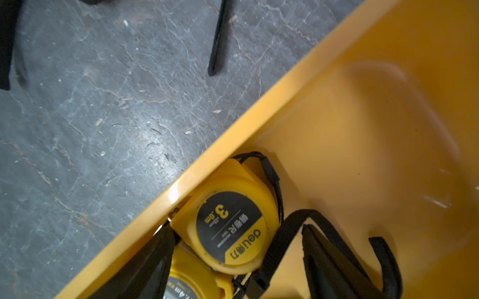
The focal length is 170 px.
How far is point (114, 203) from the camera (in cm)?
13.1
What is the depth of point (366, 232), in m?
0.12
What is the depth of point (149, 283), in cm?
6.4
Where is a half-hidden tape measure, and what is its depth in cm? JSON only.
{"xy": [227, 221], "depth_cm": 9.5}
